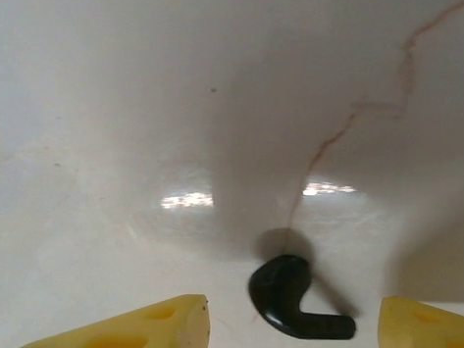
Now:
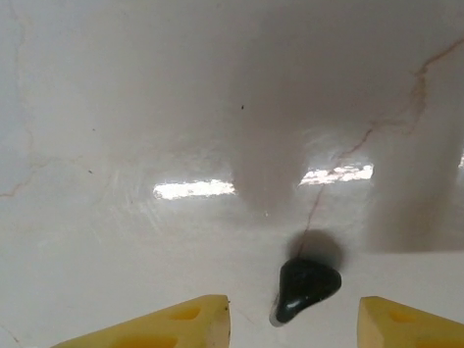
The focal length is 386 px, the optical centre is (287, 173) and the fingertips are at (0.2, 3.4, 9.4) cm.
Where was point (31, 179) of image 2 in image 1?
out of view
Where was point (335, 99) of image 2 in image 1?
[314, 78]
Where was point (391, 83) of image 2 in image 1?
[375, 59]
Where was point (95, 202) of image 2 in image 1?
[63, 199]
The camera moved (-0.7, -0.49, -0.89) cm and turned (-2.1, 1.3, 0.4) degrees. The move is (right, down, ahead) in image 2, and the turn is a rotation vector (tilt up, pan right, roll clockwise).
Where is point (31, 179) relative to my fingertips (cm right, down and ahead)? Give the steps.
Match in image 1: out of view, so can't triangulate
Estimated depth: about 11.0 cm
Right of the camera = (x - centre x) * depth / focal length = (31 - 287) * 11.0 / 386 = -7.3 cm
Down from the camera = (y - centre y) * depth / focal length = (179 - 173) * 11.0 / 386 = 0.2 cm
From the fingertips = (right, down, depth) - fingertips = (-7.3, 0.2, 11.0) - (0.2, 3.4, 9.4) = (-7.5, -3.2, 1.6) cm
Between the fingers? no
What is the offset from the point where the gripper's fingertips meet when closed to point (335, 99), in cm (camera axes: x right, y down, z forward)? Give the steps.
Match in image 1: (314, 78)
Lens distortion: small
Without the rotation = (314, 78) rotated by (2.1, -1.3, -0.4) degrees = (305, 63)
Shift in y = 63 - 99 = -36 px
Pixels from centre = 63 - 173 = -110 px
Depth = (focal length * move down - pixels from centre * move ahead) / shift = (386 * (-0.49) - (-110) * (-0.89)) / (-36) = (-189.14 - 97.9) / (-36) = -287.04 / (-36) = 8.0 cm
Right of the camera = (x - centre x) * depth / focal length = (335 - 287) * 8.0 / 386 = 1.0 cm
Down from the camera = (y - centre y) * depth / focal length = (99 - 173) * 8.0 / 386 = -1.5 cm
From the fingertips = (right, down, depth) - fingertips = (1.0, -1.5, 8.0) - (0.2, 3.4, 9.4) = (0.8, -4.9, -1.4) cm
Between the fingers? no
